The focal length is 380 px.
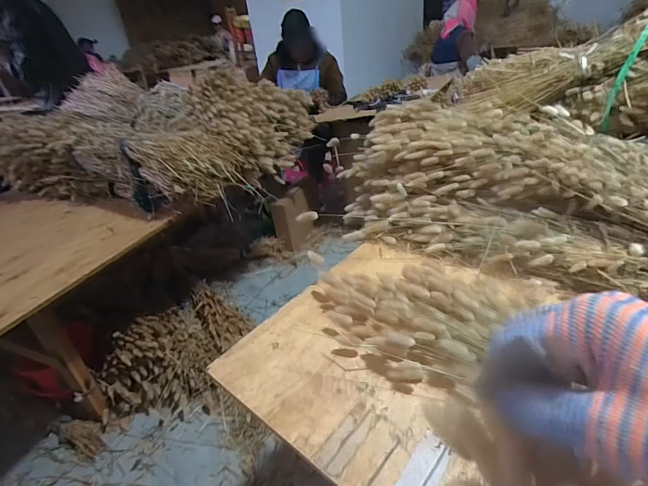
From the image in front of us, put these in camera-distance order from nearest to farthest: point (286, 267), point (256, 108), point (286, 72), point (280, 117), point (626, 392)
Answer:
point (626, 392), point (256, 108), point (280, 117), point (286, 267), point (286, 72)

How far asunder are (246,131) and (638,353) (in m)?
1.28

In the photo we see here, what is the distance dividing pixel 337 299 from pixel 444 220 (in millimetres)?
290

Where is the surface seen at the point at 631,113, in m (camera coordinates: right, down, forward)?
(0.646, -0.272, 0.792)

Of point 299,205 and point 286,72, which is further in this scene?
point 286,72

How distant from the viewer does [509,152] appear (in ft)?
2.51

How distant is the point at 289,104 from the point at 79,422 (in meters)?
1.32

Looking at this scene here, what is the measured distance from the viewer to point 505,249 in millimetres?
710

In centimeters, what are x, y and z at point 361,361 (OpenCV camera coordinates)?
(5.7, 18.1, 57.6)

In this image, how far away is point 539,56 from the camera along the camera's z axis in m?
0.98

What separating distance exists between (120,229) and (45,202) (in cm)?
51.1

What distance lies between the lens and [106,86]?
5.548ft

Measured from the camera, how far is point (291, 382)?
0.56m

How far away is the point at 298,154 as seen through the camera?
245.2 centimetres

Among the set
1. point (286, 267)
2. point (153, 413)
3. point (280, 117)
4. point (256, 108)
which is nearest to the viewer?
point (153, 413)

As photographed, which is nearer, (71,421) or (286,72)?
(71,421)

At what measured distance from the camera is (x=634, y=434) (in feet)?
0.45

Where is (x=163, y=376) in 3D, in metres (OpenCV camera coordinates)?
(-0.512, 0.426, 1.202)

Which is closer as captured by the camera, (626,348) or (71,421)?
(626,348)

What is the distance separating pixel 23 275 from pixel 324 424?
860 mm

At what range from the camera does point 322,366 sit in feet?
1.89

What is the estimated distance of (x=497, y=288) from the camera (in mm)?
643

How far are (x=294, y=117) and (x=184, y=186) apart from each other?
0.65 metres
